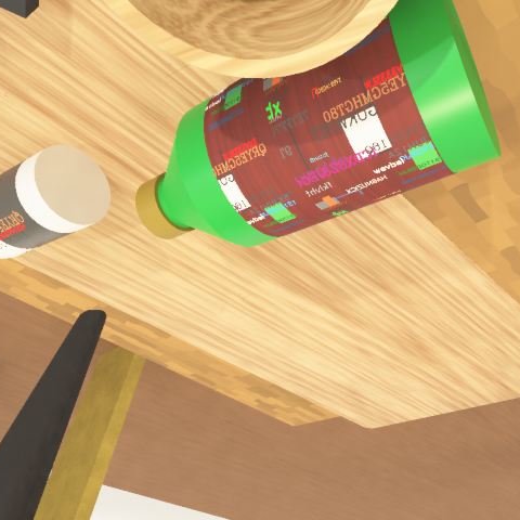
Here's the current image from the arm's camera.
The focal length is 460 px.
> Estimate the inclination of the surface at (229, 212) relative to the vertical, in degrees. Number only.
81
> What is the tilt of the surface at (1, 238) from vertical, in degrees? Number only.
88
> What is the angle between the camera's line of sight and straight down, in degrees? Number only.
53
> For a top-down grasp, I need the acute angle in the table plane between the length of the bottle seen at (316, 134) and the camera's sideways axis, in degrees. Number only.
37
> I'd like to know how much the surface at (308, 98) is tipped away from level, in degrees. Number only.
53
